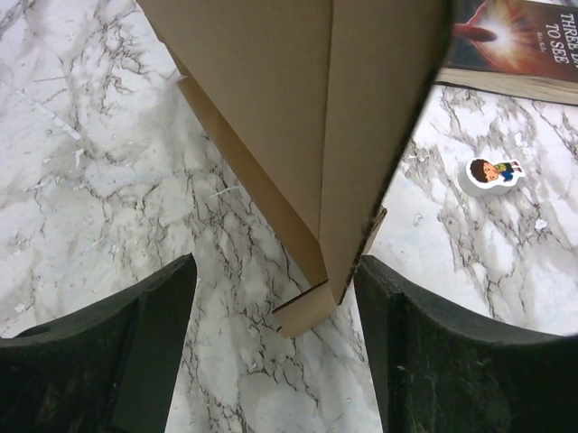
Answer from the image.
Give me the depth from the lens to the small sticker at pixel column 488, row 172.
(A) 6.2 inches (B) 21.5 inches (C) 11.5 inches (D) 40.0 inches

C

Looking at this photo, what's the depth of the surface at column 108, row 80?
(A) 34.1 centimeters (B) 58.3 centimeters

A

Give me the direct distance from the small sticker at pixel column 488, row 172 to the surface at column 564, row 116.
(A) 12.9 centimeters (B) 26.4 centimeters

A

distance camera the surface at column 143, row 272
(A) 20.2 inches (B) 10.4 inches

B

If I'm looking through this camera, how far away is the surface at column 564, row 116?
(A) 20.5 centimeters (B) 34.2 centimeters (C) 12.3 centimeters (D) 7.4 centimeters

B

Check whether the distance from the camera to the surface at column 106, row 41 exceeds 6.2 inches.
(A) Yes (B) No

A

